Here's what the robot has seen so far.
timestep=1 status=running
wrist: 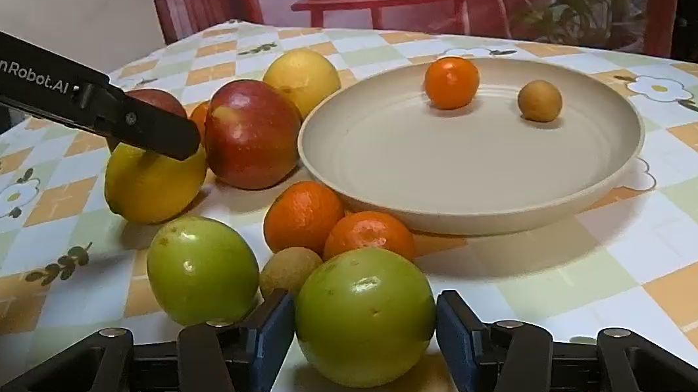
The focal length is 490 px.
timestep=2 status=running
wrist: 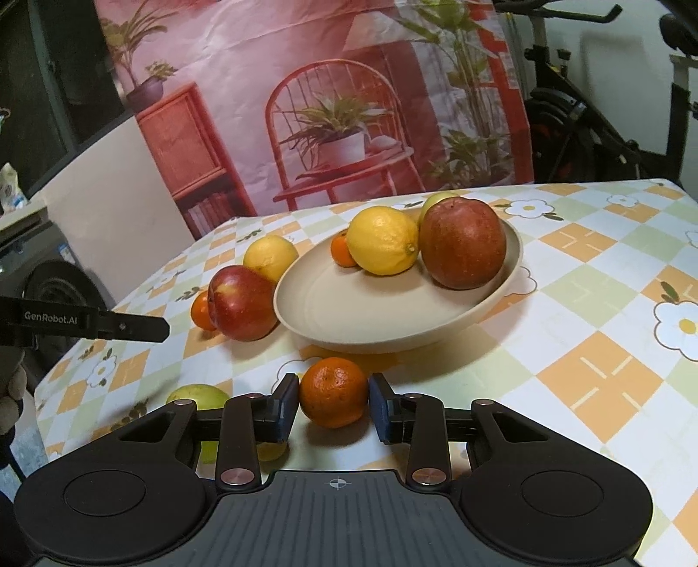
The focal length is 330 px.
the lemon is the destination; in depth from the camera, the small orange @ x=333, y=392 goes farther
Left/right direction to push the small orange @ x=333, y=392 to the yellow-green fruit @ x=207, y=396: left.
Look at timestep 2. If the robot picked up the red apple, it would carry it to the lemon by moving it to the right in the frame.
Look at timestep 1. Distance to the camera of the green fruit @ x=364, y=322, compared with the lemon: closer.
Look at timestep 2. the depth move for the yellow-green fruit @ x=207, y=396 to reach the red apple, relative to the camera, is farther
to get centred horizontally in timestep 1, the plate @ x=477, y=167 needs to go left.
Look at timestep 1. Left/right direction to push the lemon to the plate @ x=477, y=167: right.
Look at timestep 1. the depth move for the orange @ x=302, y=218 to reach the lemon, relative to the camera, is farther
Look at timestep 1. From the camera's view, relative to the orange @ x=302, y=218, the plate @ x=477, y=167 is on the right.
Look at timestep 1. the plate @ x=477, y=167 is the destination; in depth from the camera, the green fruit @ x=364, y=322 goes farther
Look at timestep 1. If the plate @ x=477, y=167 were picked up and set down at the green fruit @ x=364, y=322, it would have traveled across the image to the left.
